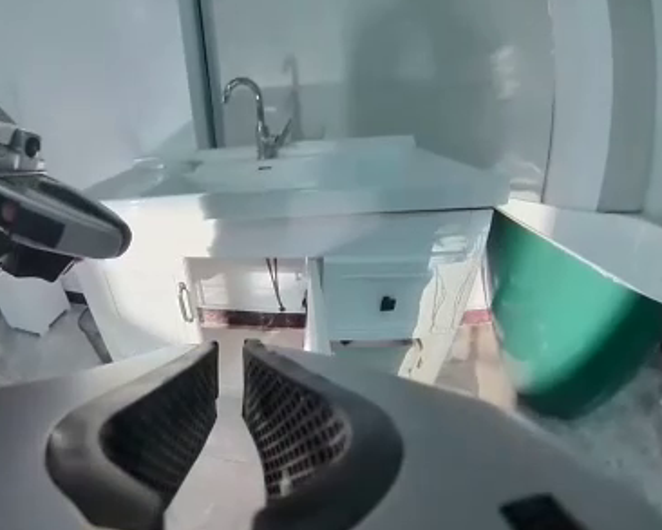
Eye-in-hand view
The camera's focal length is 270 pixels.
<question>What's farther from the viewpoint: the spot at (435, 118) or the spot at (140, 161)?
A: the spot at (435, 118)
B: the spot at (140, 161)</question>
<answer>A</answer>
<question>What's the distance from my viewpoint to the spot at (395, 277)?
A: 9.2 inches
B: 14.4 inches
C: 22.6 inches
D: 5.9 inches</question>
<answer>C</answer>
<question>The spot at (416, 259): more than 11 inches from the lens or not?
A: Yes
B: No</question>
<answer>A</answer>
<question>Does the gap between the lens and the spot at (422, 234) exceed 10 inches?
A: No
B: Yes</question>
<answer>B</answer>
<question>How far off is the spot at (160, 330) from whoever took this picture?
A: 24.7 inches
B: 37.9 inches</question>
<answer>A</answer>
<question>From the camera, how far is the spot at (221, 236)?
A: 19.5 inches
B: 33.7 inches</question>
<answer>A</answer>
